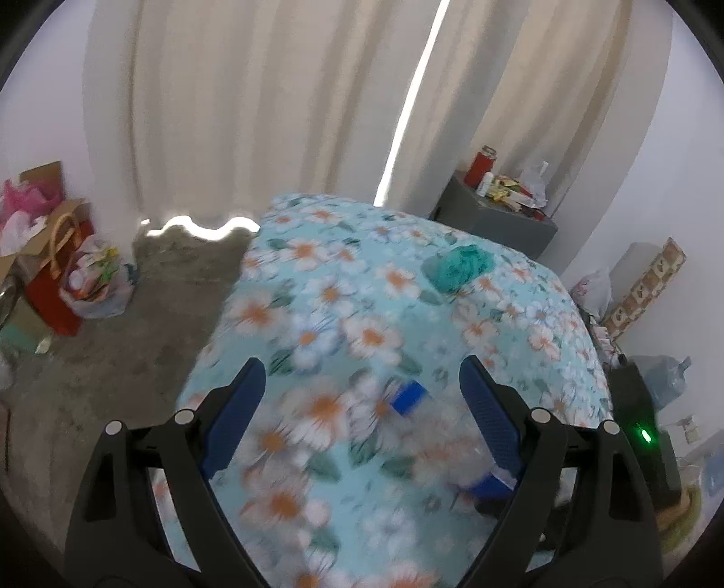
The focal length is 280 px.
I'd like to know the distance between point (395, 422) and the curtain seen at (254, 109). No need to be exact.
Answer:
1117 millimeters
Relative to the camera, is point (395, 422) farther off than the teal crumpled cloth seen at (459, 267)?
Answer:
no
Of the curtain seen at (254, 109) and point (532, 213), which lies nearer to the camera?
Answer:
the curtain seen at (254, 109)
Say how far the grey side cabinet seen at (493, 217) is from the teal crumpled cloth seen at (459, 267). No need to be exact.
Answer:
766 millimeters
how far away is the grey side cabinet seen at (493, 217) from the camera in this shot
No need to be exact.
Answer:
981 millimeters
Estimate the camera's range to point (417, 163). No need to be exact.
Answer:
1079 millimeters
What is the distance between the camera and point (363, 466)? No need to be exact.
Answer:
201 millimeters
